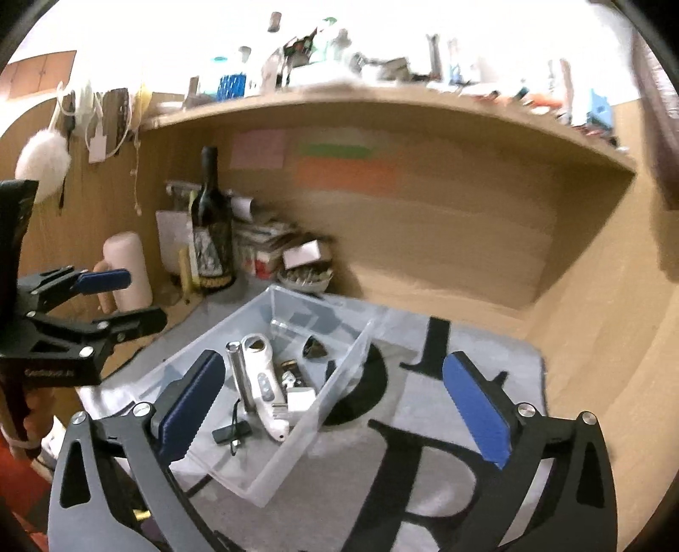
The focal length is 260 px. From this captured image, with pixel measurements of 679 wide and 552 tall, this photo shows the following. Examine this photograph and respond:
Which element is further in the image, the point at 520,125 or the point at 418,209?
the point at 418,209

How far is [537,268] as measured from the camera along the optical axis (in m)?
0.386

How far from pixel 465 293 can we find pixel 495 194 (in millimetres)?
199

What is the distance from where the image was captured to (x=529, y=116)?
157 millimetres

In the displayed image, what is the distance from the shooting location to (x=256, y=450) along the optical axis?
0.730 ft

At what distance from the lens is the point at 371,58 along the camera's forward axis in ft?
1.012

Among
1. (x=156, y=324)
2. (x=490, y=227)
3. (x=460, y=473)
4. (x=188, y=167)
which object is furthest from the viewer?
(x=188, y=167)

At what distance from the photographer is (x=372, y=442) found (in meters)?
0.244

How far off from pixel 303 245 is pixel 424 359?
0.943 feet

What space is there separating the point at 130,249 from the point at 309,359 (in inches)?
14.26

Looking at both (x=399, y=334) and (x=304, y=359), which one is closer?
(x=304, y=359)

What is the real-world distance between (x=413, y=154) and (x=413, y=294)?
269mm

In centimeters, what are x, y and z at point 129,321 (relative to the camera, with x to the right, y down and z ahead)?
(-11.8, 2.2, 11.6)

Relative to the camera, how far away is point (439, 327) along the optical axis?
1.412ft

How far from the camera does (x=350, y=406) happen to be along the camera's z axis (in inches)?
11.40

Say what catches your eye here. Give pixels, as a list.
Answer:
- wooden desk [593,382]

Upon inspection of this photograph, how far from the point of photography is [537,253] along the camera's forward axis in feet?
1.234

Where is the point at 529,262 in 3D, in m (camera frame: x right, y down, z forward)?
(0.366, -0.037, 0.389)
